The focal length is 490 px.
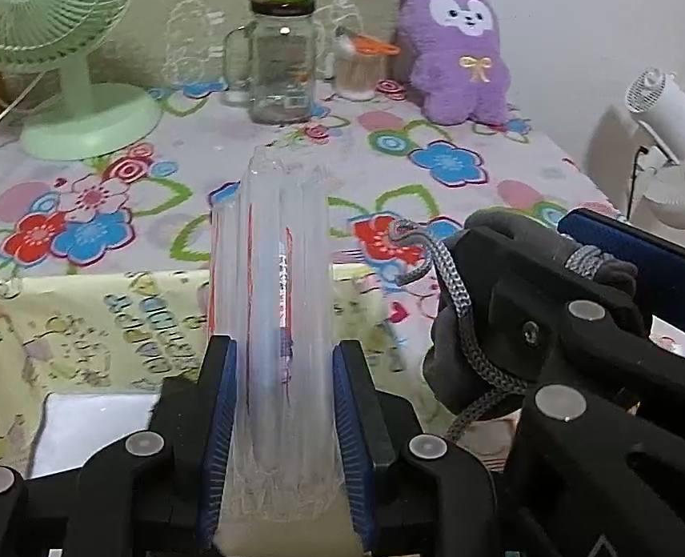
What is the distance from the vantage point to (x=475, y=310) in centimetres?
12.7

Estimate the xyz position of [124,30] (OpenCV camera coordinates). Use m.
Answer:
(-0.275, -0.317, 0.528)

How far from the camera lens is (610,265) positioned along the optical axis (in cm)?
10.5

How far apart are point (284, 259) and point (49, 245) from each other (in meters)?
0.317

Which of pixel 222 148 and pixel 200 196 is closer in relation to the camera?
pixel 200 196

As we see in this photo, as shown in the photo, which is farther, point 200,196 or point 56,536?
point 200,196

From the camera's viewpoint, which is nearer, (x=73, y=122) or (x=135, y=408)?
(x=135, y=408)

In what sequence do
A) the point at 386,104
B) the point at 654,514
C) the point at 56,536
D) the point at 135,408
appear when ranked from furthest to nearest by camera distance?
the point at 386,104 → the point at 135,408 → the point at 56,536 → the point at 654,514

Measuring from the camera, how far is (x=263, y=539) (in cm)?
17.4

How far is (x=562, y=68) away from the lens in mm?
726

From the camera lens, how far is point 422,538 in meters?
0.070

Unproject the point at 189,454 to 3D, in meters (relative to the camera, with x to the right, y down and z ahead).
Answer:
(-0.025, 0.030, 0.076)

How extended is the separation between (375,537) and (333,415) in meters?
0.050

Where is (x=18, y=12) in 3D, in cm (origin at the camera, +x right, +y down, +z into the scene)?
(-26.2, -21.5, 29.4)

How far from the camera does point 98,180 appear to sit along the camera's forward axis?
0.423m

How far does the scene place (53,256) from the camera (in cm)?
34.4

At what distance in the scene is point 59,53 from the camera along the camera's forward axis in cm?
35.8

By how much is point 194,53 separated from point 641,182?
0.748 metres

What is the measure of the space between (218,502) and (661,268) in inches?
4.43

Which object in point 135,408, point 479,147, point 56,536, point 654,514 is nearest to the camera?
point 654,514

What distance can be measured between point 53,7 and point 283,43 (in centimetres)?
23.9

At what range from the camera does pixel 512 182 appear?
0.488m

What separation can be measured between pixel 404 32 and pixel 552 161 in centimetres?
24.5
